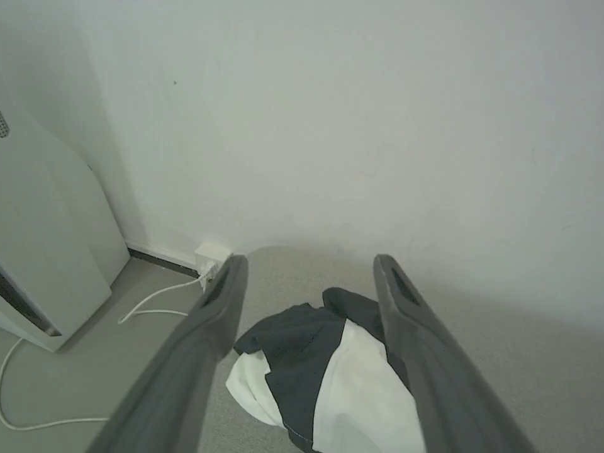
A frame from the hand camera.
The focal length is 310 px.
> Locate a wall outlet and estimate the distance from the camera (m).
(212, 255), 0.861 meters
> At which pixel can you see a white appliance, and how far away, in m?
(4, 239), 0.580 meters
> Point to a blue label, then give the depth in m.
I can't find the blue label in this picture.
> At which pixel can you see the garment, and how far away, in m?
(336, 377), 0.294 meters
